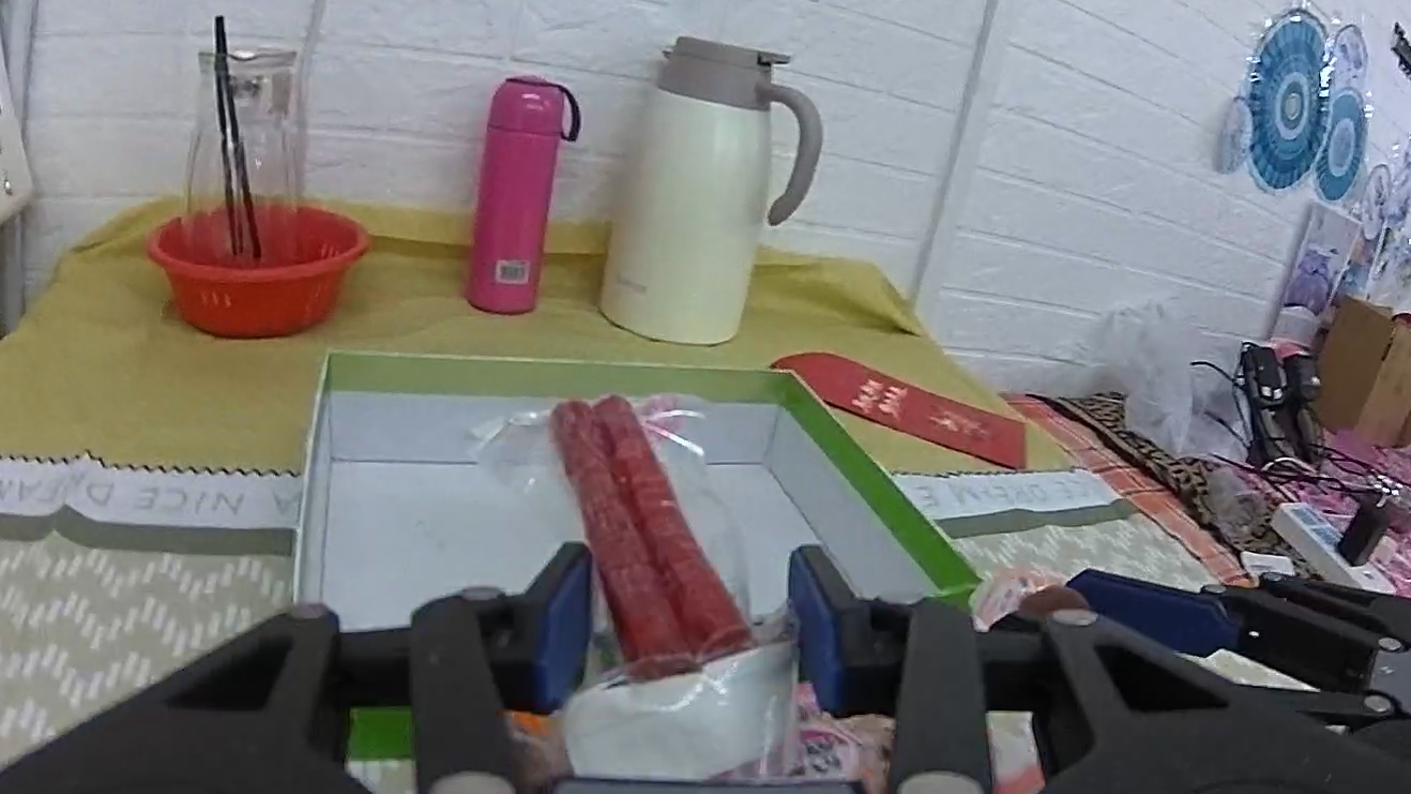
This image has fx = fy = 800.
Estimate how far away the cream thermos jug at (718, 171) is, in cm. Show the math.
Real size ≈ 26.3 cm
Endpoints: (660, 340), (761, 51)
Size in pixels = √((761 - 660)² + (340 - 51)²) = 306 px
Distance = focal length × real size / size in pixels = 800 × 26.3 / 306 = 68.8 cm
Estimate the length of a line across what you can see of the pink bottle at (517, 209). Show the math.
Real size ≈ 20.2 cm
Endpoints: (499, 312), (542, 79)
Size in pixels = √((542 - 499)² + (312 - 79)²) = 237 px
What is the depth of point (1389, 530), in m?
0.811
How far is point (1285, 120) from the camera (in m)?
1.016
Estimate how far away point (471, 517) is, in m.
0.405
